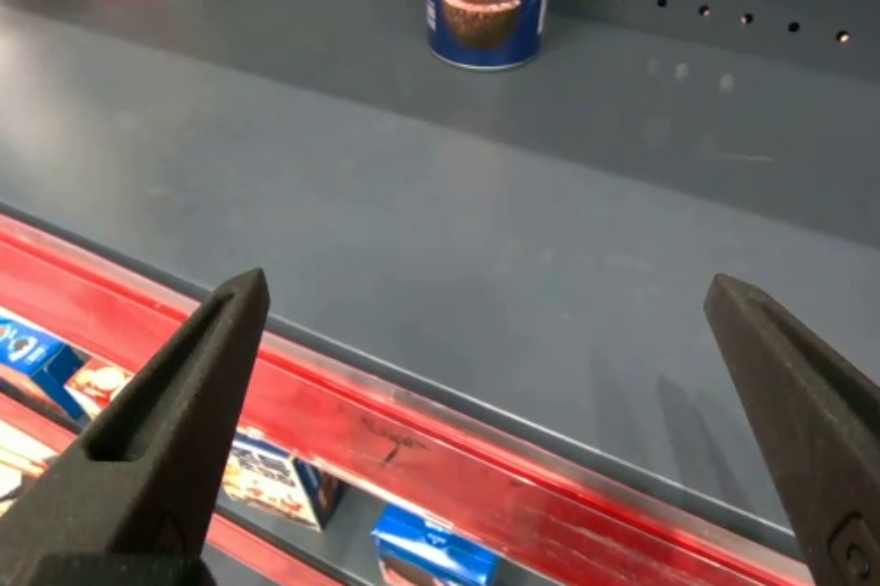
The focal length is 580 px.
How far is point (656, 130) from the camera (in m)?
0.258
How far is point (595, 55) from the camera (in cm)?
29.8
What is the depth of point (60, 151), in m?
0.258
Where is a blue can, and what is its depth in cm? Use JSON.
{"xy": [485, 25], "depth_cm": 27.7}
